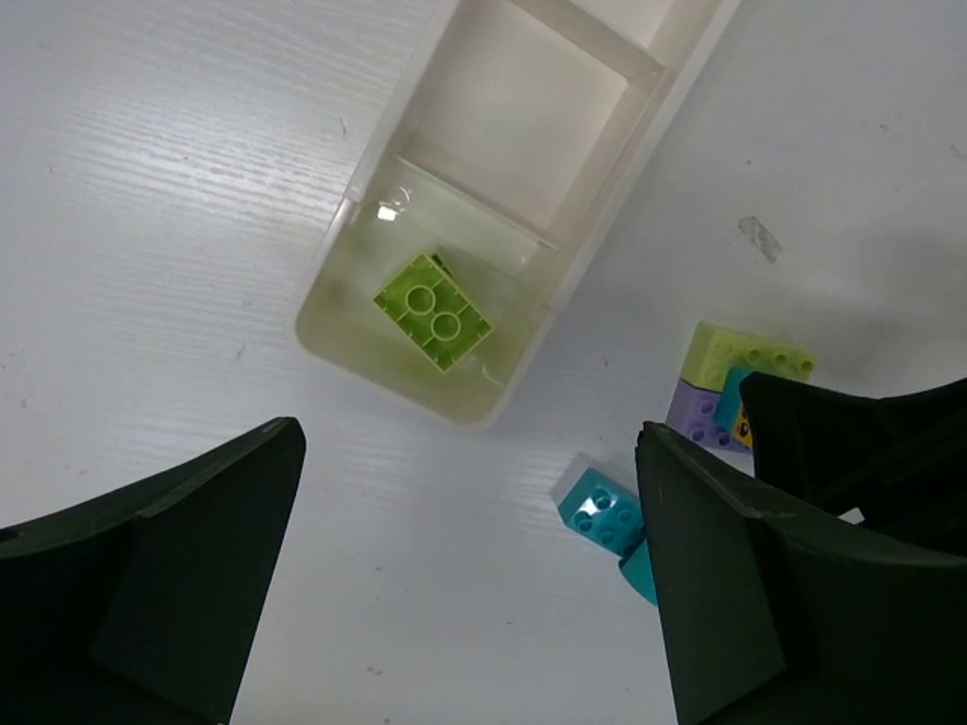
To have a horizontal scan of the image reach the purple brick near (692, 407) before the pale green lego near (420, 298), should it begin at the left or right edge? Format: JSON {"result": "right"}
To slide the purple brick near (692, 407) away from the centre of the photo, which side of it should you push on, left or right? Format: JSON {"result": "left"}
